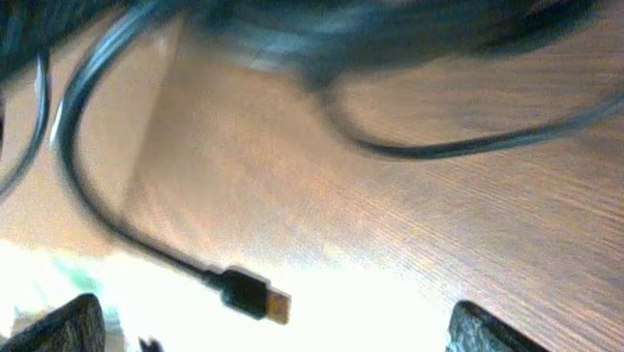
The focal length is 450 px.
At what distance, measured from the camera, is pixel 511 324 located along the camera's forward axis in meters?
0.195

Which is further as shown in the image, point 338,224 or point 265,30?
point 338,224

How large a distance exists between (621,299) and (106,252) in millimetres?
805

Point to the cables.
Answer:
[422, 9]

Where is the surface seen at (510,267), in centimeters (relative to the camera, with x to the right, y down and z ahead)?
(8.5, 3.9, 20.2)

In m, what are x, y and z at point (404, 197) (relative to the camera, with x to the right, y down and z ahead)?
(0.051, 0.012, 0.260)

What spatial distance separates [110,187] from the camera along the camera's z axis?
783 mm

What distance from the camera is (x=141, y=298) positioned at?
1.933 feet

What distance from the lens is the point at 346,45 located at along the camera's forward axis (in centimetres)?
9.4

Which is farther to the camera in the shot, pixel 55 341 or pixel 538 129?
pixel 538 129

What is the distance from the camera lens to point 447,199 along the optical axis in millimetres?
236

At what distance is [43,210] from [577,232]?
76.6cm

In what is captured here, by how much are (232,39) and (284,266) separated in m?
0.261

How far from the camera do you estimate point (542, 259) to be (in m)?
0.191

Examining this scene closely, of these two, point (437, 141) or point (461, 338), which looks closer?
point (461, 338)

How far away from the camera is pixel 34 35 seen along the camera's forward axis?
11.0 cm

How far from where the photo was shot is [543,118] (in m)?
0.205

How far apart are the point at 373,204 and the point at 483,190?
0.243 feet
